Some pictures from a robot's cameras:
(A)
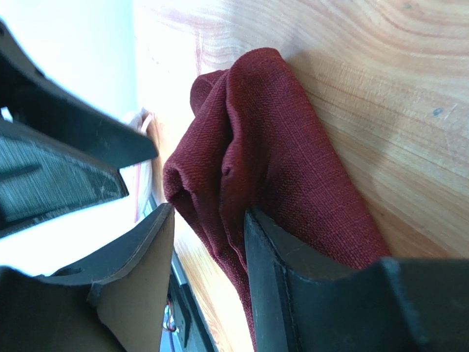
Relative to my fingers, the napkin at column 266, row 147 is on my right.
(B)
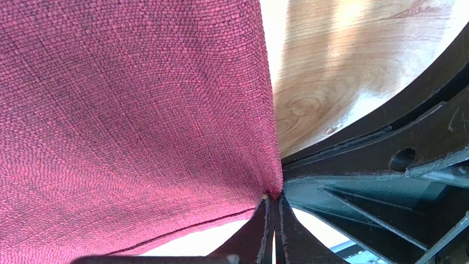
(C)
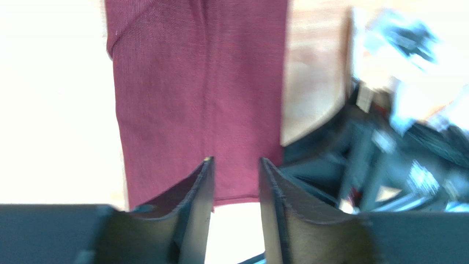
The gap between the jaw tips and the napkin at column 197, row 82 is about 11.9 centimeters.
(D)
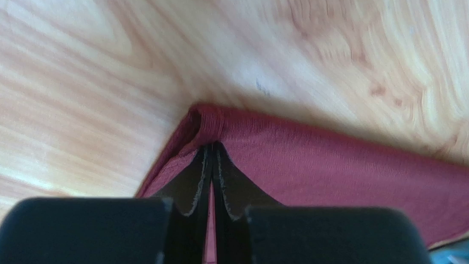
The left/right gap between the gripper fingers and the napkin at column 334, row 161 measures 8.3 centimeters right.
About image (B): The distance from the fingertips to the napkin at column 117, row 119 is 8.0 centimeters.
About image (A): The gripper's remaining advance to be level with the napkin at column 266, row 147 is 1.7 centimeters.
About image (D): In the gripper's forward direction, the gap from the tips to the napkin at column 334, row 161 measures 1.5 centimeters.
